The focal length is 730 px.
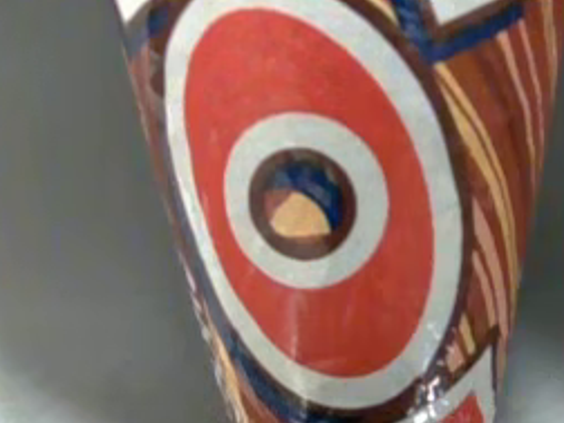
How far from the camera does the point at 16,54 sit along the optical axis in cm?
8.4

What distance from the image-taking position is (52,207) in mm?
87

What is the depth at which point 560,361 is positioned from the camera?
0.08 m

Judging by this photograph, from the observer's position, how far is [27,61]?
0.275 ft

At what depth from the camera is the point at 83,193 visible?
0.09 metres

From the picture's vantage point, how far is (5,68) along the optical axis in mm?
84

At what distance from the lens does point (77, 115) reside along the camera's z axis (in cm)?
8.4

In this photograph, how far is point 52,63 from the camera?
0.08 m
